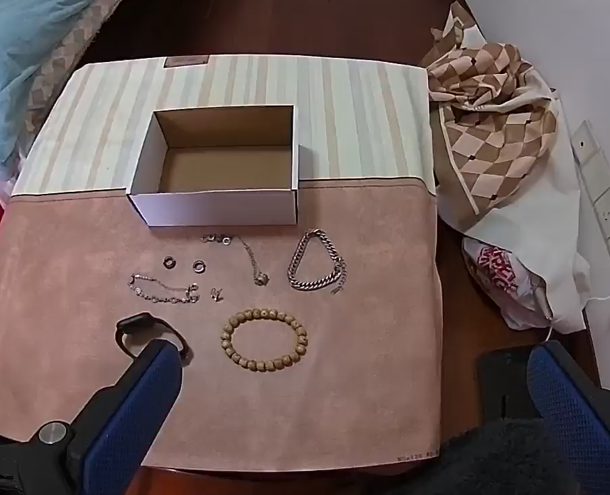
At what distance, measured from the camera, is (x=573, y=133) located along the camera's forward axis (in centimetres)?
78.8

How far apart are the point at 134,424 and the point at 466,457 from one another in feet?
1.14

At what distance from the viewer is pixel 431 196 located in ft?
1.66

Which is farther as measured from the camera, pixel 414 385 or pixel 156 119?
pixel 156 119

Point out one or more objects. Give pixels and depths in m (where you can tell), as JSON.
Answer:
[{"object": "open white cardboard box", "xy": [221, 209], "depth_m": 0.443}, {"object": "wooden bead bracelet", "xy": [263, 335]}, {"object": "thin silver bracelet", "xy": [163, 289]}, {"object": "thick silver chain", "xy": [318, 262]}, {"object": "small cloth-covered table", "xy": [40, 306], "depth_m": 0.428}, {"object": "pendant necklace", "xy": [249, 254]}]

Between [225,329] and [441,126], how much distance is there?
0.69m

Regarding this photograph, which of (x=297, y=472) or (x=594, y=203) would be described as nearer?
(x=297, y=472)

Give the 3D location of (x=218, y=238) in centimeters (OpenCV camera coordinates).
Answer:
(-9.9, -1.0, 46.6)

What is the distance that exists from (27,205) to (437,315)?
0.55 m

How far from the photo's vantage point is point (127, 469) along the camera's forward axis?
0.08 meters

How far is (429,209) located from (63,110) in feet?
1.90

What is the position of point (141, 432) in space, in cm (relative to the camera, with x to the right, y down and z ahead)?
(-4.1, 4.5, 8.9)

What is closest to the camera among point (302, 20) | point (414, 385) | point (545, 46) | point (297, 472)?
point (297, 472)

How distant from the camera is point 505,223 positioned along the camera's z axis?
79.6 centimetres

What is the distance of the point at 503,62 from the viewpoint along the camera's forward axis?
2.740ft

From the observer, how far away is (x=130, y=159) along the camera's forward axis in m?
0.52

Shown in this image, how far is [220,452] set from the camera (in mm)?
366

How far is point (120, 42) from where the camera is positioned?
133.1 centimetres
